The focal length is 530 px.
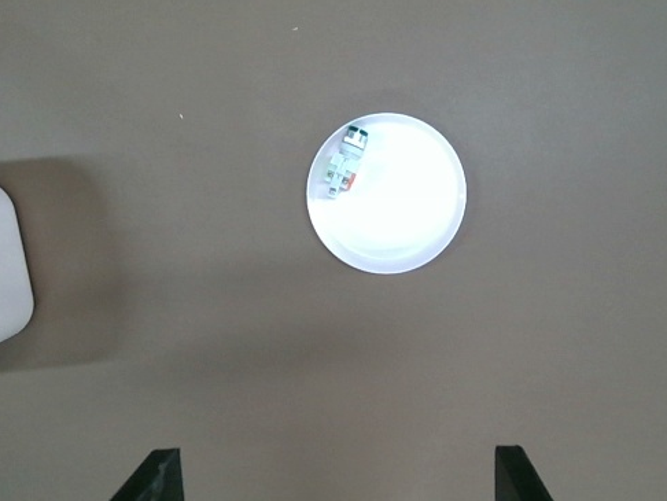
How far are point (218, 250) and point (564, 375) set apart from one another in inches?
17.75

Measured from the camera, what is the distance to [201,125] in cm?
63.9

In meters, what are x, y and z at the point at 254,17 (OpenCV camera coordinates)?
(-0.089, -0.266, 0.618)

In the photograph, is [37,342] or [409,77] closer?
[409,77]

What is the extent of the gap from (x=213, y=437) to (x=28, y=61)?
504mm

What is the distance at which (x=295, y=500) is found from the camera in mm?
685

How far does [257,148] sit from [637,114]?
44.3 cm

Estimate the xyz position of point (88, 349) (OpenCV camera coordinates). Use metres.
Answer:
(-0.307, 0.125, 0.687)

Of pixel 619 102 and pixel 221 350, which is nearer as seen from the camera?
pixel 619 102

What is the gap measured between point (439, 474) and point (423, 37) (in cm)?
53.3

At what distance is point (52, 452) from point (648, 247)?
79.3cm

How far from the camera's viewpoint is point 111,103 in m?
0.647

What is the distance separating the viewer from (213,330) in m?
0.668

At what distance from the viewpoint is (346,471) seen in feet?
2.210

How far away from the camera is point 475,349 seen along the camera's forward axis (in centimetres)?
63.9

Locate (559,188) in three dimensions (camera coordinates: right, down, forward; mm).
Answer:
(265, -73, 606)

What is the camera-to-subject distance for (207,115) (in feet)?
2.091

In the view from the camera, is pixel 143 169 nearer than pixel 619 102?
No

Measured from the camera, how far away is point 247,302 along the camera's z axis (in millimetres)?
659

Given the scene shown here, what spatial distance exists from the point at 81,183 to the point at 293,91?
10.95 inches

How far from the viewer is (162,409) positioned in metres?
0.687
